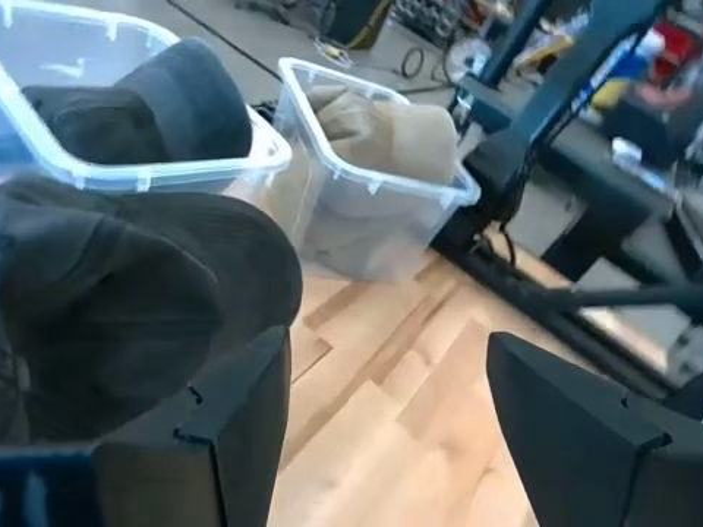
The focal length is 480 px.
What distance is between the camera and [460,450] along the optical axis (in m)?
0.449

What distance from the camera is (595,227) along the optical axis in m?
0.910

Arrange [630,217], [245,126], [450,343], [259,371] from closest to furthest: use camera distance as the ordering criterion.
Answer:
1. [259,371]
2. [245,126]
3. [450,343]
4. [630,217]

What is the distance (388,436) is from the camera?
42.6 cm

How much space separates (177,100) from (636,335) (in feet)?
2.306

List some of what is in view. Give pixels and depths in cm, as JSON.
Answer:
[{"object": "dark cap", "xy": [151, 109], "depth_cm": 38.8}]

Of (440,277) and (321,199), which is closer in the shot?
(321,199)

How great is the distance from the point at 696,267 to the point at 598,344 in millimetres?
370

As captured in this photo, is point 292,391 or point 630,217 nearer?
point 292,391

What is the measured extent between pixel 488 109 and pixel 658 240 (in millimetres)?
447

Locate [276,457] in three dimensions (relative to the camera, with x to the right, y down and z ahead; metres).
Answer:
(-0.014, 0.037, 0.090)

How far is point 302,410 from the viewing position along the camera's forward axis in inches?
16.11

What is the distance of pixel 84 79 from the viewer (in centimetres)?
47.1

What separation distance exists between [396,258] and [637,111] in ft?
2.587

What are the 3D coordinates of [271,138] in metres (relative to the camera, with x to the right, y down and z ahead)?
(-0.074, -0.115, 0.438)

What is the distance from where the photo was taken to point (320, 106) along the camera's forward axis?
550mm

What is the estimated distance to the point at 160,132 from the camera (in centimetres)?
38.7

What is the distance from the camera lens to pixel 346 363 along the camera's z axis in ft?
1.545
